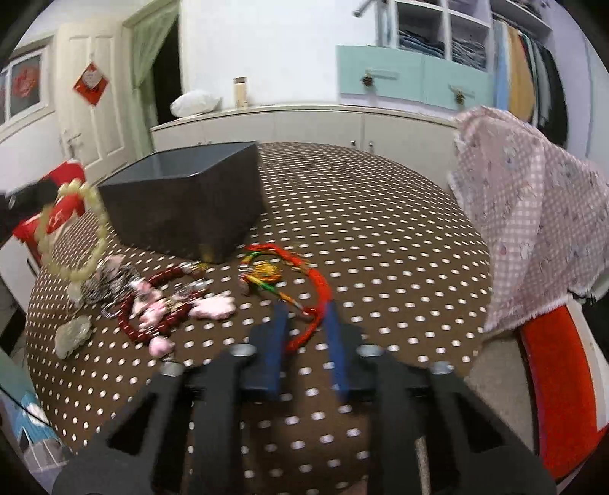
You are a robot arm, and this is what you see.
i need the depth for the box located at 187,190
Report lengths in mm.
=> 133 millimeters
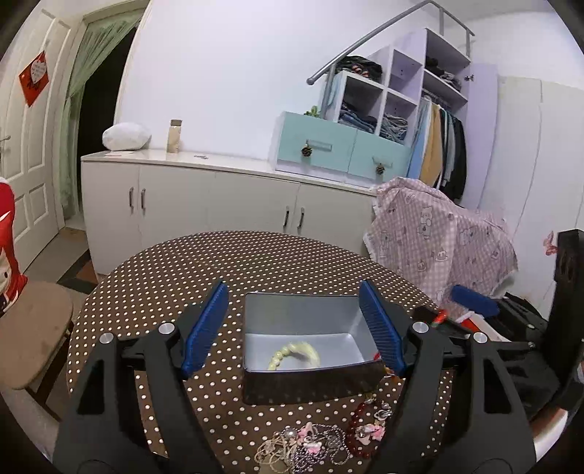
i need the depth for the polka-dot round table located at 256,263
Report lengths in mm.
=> 392 millimeters
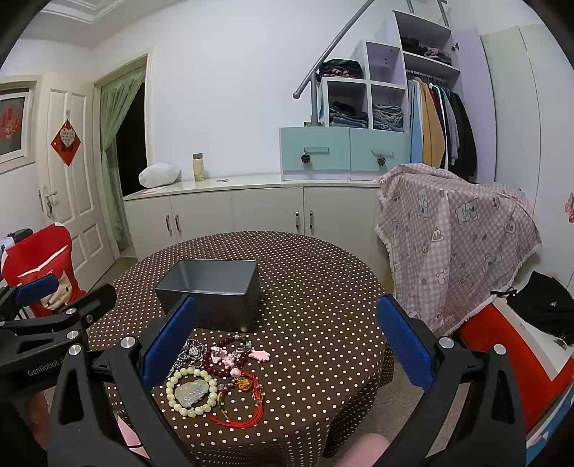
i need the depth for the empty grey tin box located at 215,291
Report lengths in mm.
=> 271 millimeters
